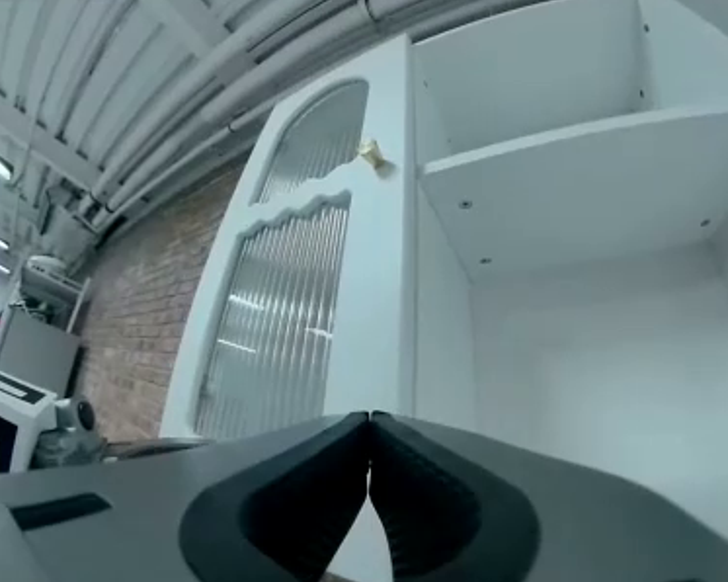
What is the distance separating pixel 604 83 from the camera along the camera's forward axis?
1.204 feet

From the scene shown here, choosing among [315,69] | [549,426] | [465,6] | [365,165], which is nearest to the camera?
[365,165]

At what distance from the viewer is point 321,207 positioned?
309 millimetres

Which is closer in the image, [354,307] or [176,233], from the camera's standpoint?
[354,307]

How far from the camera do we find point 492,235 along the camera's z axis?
33.5 cm

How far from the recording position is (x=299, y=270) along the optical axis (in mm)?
294

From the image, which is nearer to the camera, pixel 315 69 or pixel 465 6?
pixel 465 6

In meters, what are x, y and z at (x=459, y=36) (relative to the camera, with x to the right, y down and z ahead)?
(0.154, -0.410, 0.365)

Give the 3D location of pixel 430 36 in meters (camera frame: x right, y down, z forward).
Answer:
(0.237, -0.916, 0.829)

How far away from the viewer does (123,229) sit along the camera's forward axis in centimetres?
228.0

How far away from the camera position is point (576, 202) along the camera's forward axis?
0.866 ft

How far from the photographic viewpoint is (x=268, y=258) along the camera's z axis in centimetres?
32.6

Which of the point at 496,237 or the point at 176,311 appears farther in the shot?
the point at 176,311

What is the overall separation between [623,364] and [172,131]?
6.611 ft

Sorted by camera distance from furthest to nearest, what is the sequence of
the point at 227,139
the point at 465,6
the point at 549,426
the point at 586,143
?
the point at 227,139
the point at 465,6
the point at 549,426
the point at 586,143

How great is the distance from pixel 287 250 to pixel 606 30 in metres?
0.61

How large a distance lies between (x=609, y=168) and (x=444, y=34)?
356 millimetres

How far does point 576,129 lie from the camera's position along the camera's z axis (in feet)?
0.66

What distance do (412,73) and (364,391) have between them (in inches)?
16.48

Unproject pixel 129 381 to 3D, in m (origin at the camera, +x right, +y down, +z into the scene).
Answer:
(-0.997, 0.403, 1.060)

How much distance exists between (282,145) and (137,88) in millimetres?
1907

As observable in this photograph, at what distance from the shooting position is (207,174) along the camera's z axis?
155.5cm

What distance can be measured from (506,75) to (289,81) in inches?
39.65
